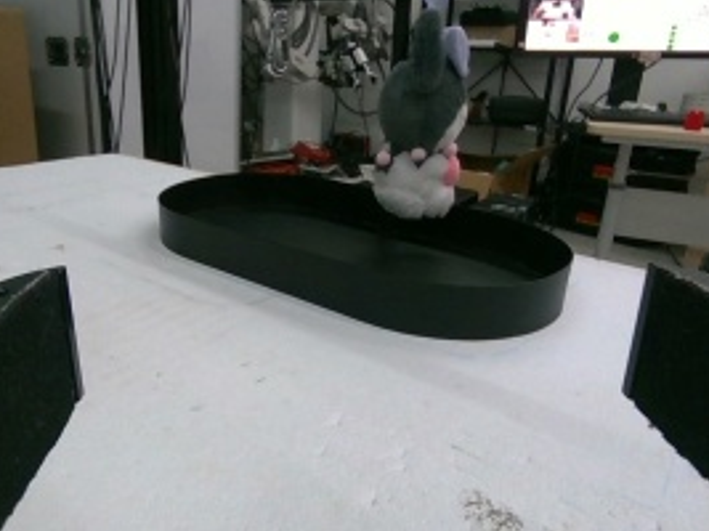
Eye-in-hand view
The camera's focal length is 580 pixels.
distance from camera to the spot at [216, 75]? 236.1 cm
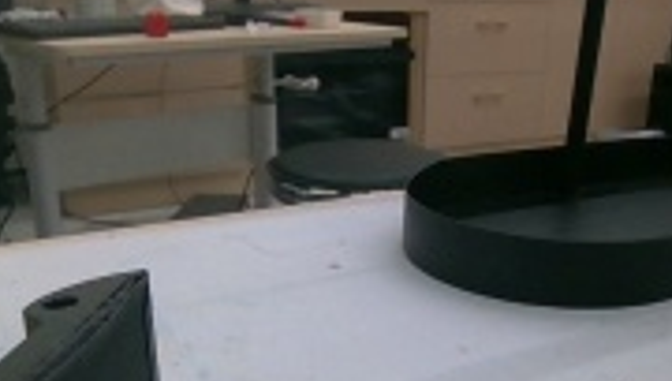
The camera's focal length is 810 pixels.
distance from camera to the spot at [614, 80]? 334.3 cm
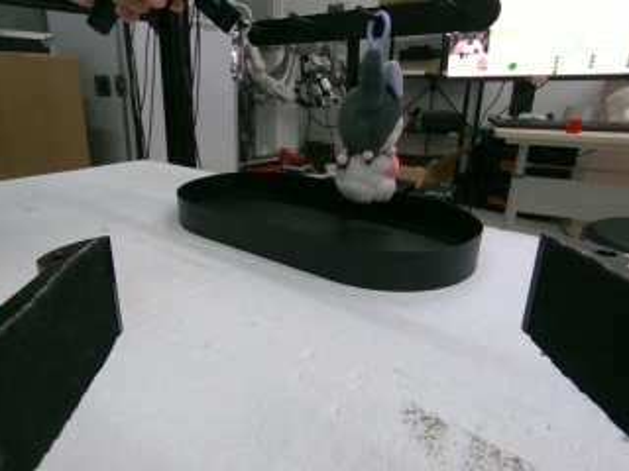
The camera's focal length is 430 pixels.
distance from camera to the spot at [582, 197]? 165.2 cm
